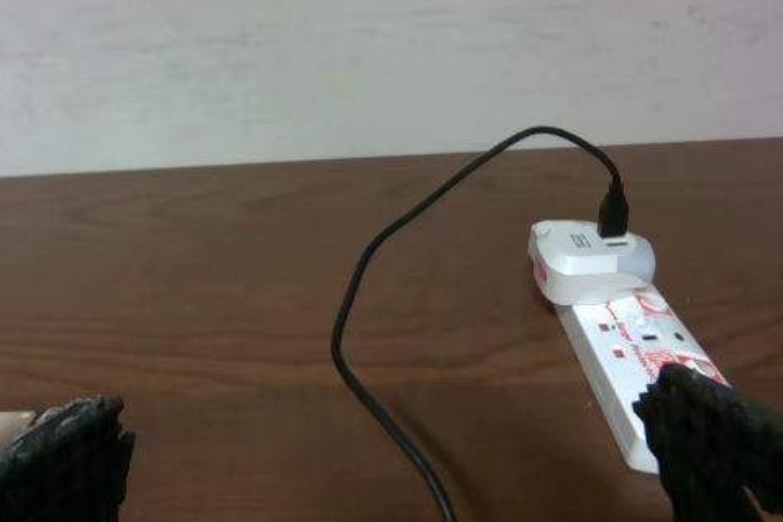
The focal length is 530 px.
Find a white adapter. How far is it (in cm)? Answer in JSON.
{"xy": [629, 337], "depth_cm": 30.5}
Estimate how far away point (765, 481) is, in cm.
6.5
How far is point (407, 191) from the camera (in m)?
0.542
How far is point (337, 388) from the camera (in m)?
0.321
